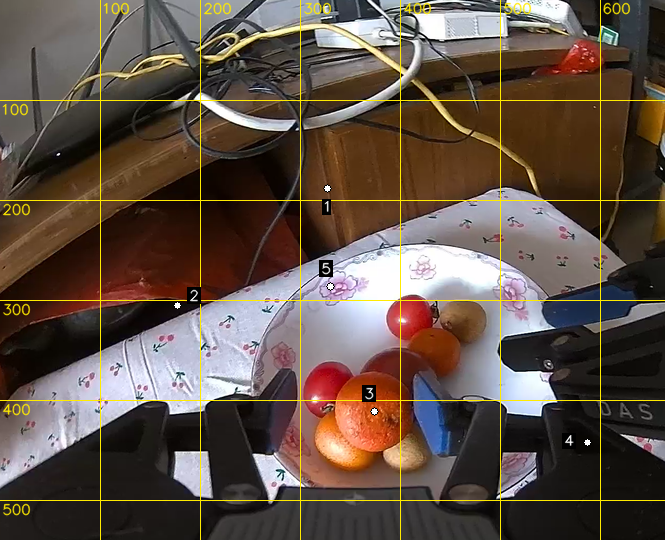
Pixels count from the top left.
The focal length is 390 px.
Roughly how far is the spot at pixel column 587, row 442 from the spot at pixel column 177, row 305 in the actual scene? Around 35.1 cm.
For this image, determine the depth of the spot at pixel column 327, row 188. Somewhere near 33.1 cm.
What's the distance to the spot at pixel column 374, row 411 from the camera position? Maybe 14.8 cm.
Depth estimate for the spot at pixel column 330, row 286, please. It's 26.7 cm away.
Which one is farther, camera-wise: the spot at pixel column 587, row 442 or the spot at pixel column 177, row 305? The spot at pixel column 177, row 305 is more distant.
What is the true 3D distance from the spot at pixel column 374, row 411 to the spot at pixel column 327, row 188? Best guess: 22.4 cm.
